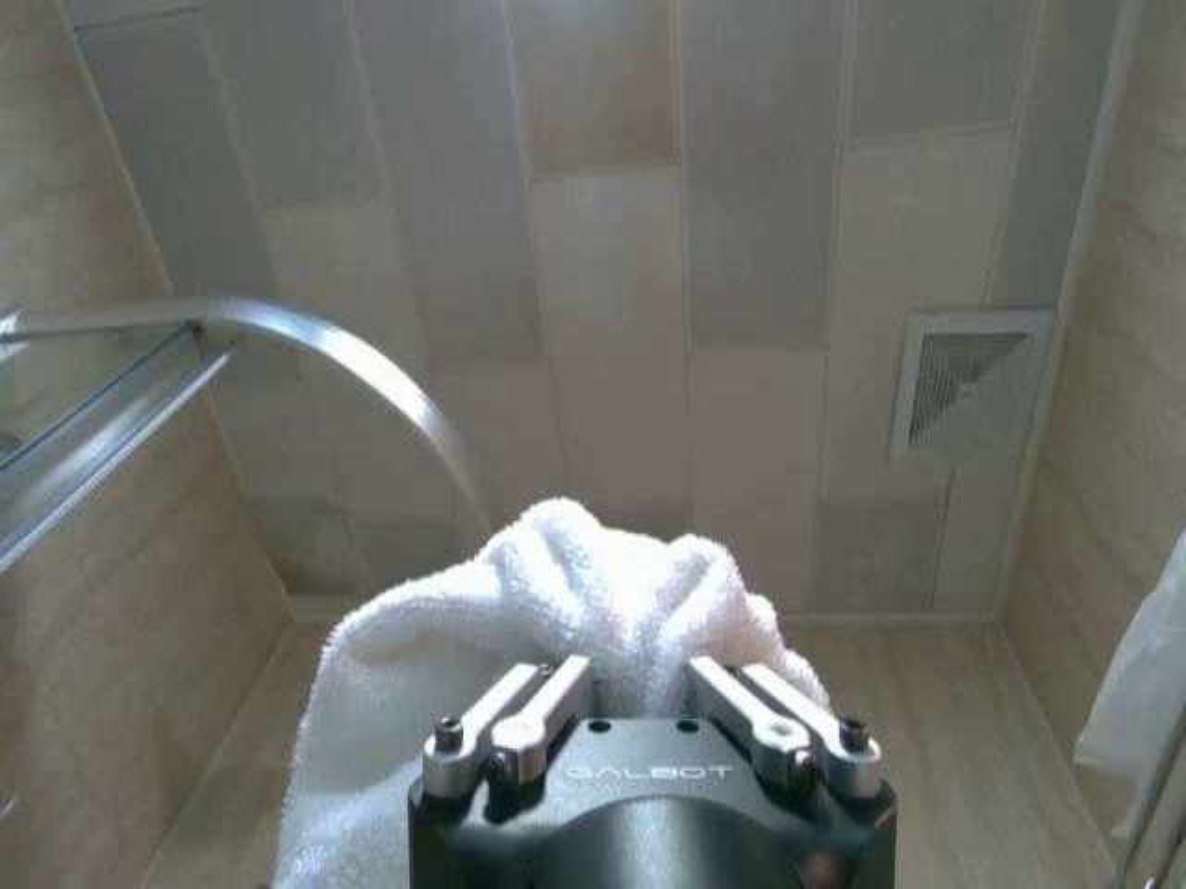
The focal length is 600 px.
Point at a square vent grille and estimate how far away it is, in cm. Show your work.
Location: (970, 362)
Opposite edges: (901, 381), (1036, 385)
Size in the image = sqrt((1036 - 901)^2 + (385 - 381)^2) = 135 px
Physical size ≈ 28.6 cm
Distance from the camera = focal length * physical size / size in the image = 600 * 28.6 / 135 = 127.1 cm
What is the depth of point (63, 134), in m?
1.270
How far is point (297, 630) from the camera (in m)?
1.808
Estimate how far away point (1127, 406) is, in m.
1.101
